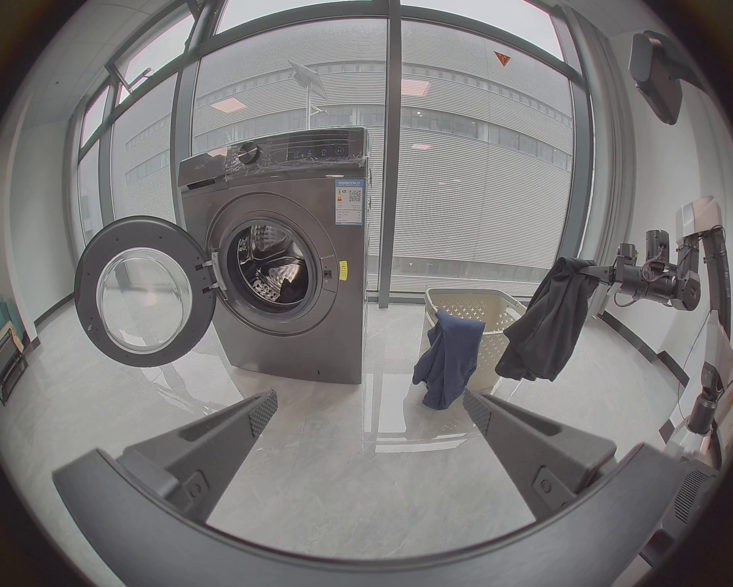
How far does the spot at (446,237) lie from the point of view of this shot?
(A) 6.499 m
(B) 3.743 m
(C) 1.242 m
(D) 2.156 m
C

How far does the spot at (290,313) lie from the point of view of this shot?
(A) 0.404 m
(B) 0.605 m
B

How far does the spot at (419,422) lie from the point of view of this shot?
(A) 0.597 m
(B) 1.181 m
A

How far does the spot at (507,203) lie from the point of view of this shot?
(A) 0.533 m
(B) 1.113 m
B

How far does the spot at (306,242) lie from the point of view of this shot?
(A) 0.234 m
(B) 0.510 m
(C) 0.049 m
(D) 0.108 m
B

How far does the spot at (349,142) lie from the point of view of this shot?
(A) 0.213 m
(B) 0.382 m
B

